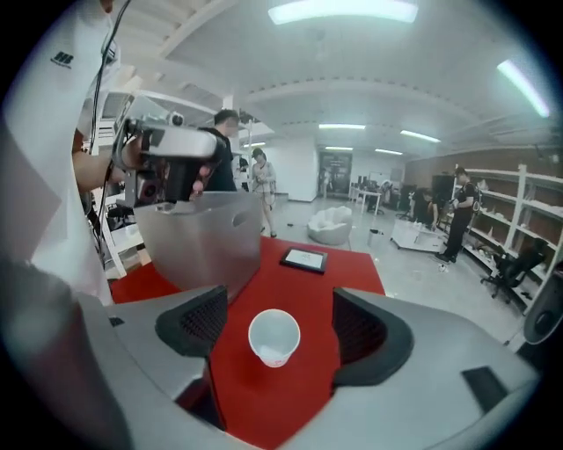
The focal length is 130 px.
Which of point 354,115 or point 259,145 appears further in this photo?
point 259,145

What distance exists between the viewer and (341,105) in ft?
8.10

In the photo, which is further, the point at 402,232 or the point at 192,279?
the point at 402,232

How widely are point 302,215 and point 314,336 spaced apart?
3696 millimetres

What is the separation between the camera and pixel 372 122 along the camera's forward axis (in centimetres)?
289.3

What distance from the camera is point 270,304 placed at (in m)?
0.30

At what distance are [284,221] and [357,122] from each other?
3.83 metres

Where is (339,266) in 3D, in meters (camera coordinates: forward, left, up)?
(0.438, -0.215, -0.157)

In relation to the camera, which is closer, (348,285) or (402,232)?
(348,285)

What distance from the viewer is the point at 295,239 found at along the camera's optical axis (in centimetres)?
246.9

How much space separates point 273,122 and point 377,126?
10.915 ft

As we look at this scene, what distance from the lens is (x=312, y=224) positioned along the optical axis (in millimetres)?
2481

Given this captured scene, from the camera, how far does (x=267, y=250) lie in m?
0.54

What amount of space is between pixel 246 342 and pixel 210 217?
0.832ft

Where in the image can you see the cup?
[274, 336]

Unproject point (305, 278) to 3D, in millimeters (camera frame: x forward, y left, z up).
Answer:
(392, -81, -173)

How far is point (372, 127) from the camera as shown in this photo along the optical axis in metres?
3.15

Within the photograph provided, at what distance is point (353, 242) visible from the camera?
7.577ft
